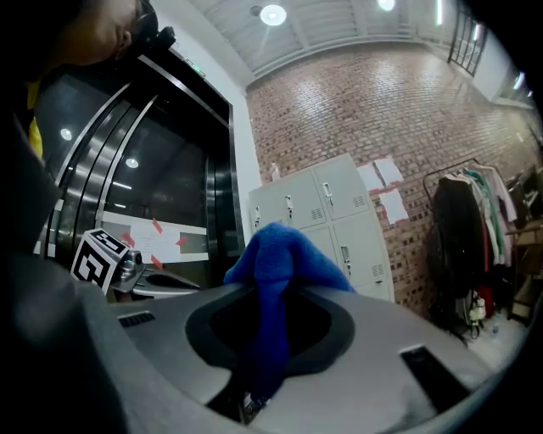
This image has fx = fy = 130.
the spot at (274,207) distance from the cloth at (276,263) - 94 centimetres
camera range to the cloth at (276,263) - 9 centimetres
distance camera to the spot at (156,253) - 57 centimetres
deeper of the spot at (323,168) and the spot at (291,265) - The spot at (323,168)
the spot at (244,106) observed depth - 214 centimetres
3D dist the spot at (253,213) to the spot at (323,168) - 68 centimetres
